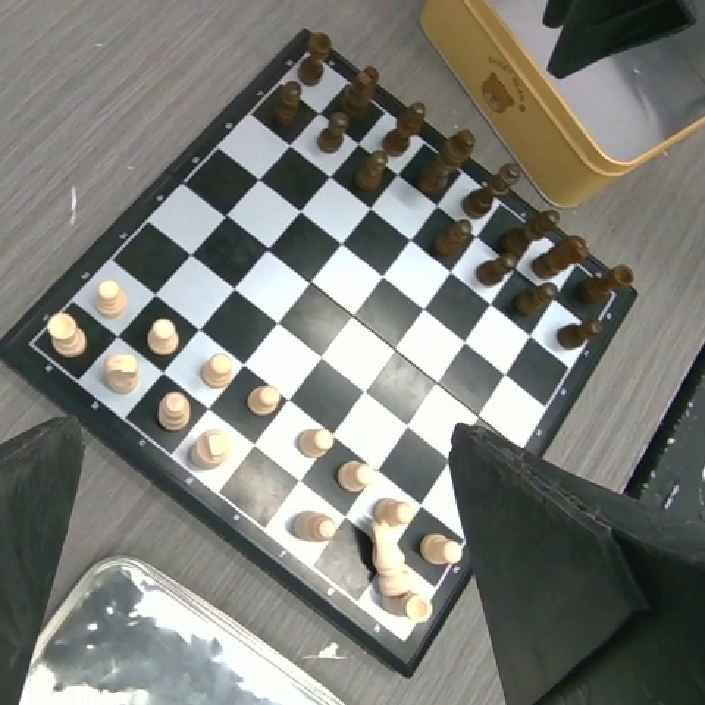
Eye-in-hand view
<question>For a narrow frame that holds only half the photo, right or left, which half should go in so the dark pawn seen at column 492, row 270 is included?</question>
<answer>Right</answer>
<question>If you faced the camera, which of your ears, right or left, would be farther from the dark pawn seen at column 492, row 270?</question>
<answer>Right</answer>
